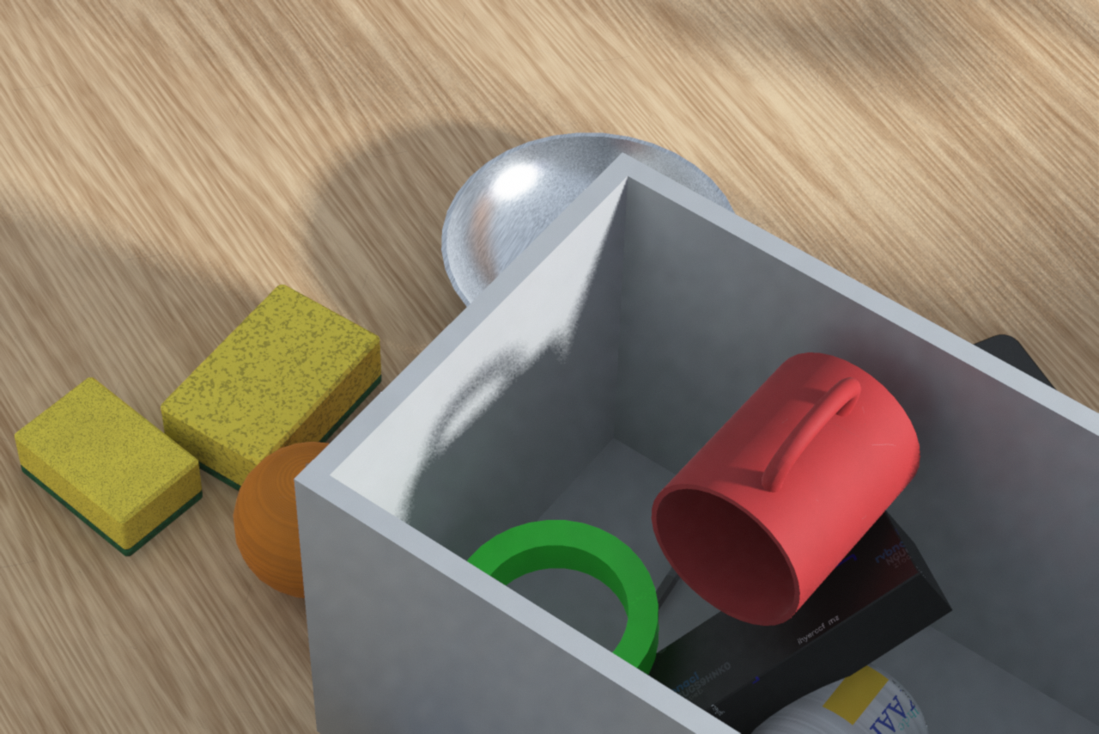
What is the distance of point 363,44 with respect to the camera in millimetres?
1807

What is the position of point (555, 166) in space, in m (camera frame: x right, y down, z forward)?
(0.004, -0.120, 1.710)

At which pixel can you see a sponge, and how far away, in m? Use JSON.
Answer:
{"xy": [273, 385], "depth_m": 1.582}

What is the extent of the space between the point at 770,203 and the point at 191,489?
15.87 inches

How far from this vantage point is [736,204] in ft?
5.662

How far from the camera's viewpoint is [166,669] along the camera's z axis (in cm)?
151.1

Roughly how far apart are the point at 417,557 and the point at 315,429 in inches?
12.14

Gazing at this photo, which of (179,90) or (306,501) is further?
(179,90)

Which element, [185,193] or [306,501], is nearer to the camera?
[306,501]

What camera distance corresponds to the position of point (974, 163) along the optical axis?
175.0 centimetres

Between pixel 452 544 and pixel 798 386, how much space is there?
0.221m

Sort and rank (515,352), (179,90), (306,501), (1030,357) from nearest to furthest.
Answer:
(306,501) < (515,352) < (1030,357) < (179,90)

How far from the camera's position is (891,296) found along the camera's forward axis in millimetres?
1682

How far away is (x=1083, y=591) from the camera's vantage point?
4.682 feet

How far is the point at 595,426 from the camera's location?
5.171ft

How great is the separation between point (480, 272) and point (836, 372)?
348 millimetres

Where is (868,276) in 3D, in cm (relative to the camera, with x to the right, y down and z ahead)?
(18.9, -5.4, 169.1)

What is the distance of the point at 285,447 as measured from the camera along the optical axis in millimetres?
1524
